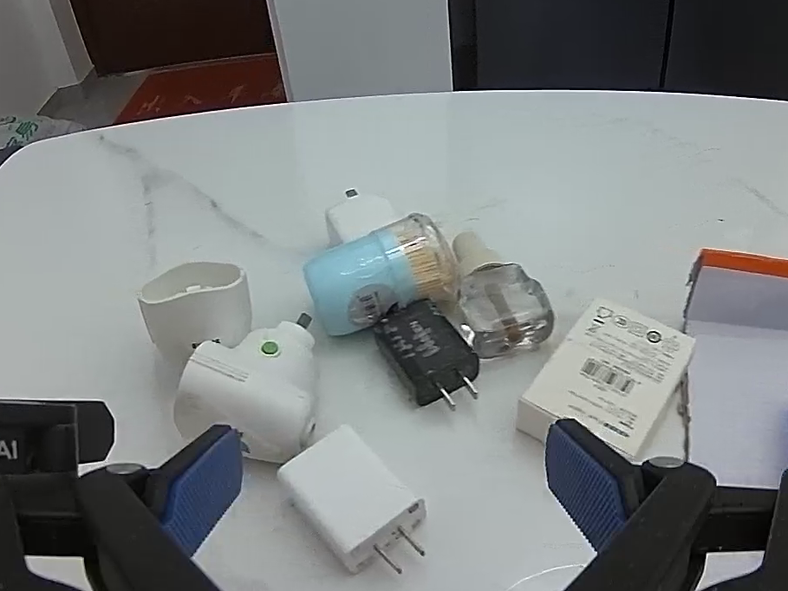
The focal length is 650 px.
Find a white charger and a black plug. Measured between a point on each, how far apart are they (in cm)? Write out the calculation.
White charger: pixel (351, 496), depth: about 24.9 cm
Black plug: pixel (429, 353), depth: about 30.4 cm
Difference in the image plane: about 6.2 cm
Depth difference = 30.4 - 24.9 = 5.5 cm
Total distance = sqrt(difference in the image plane^2 + depth difference^2) = sqrt(6.2^2 + 5.5^2) = 8.3 cm
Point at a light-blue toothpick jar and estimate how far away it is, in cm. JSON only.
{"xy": [377, 274], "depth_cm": 31.7}
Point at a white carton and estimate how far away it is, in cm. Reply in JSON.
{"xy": [607, 374], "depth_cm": 27.8}
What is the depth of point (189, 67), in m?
2.24
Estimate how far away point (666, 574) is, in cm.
6.4
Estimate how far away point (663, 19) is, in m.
1.15
